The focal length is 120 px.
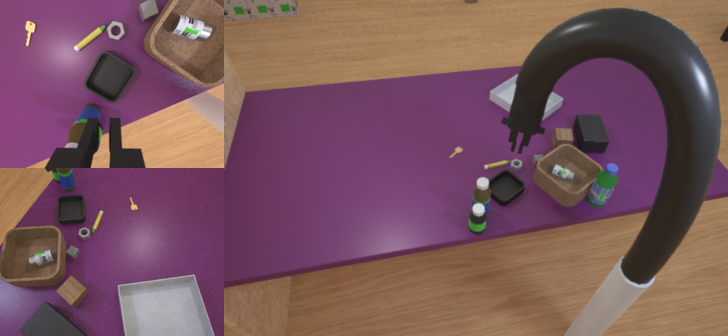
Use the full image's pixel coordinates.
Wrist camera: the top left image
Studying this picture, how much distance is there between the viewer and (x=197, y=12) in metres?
0.226

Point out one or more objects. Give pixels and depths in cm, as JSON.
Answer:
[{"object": "bottle", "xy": [81, 124], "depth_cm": 22.6}, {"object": "battery", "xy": [191, 28], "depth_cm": 20.7}, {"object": "tray", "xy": [109, 76], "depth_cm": 28.0}, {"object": "nut", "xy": [112, 26], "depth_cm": 23.6}, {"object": "cube", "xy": [148, 9], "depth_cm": 21.2}, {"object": "marker", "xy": [89, 38], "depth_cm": 25.1}]

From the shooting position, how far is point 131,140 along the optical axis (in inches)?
41.65

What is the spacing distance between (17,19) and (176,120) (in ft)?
3.640

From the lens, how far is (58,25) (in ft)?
0.855

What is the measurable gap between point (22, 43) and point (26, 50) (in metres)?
0.017

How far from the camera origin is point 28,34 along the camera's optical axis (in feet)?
0.885

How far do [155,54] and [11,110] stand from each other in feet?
1.305

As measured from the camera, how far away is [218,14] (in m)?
0.224

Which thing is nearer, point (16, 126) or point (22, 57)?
point (22, 57)

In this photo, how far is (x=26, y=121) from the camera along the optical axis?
1.124ft

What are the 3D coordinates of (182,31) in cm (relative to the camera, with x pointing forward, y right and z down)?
(21.3, 13.0, -9.8)

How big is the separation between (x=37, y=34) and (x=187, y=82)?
359 mm

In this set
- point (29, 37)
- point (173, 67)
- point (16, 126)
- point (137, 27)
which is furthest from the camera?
point (16, 126)

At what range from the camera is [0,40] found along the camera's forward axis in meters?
0.282

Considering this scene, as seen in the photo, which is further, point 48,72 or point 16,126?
point 16,126

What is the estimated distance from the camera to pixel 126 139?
1.059 m

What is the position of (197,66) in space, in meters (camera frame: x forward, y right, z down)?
(0.255, 0.190, -0.039)
